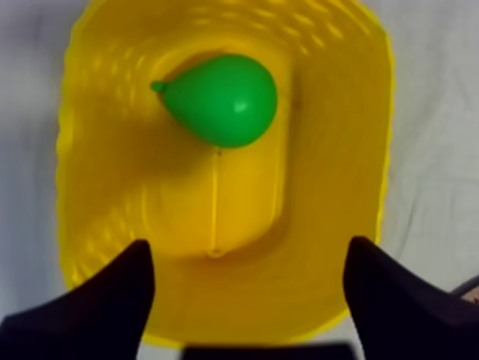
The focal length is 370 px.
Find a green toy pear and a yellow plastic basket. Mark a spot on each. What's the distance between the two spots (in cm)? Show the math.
Green toy pear: at (225, 99), depth: about 22.8 cm
Yellow plastic basket: at (105, 163), depth: about 23.5 cm
Difference in the image plane: about 8.9 cm
Depth difference = 23.5 - 22.8 = 0.7 cm
Total distance = sqrt(difference in the image plane^2 + depth difference^2) = sqrt(8.9^2 + 0.7^2) = 8.9 cm
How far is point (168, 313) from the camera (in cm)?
22.9
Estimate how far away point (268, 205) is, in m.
0.310
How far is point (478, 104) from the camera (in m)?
0.316
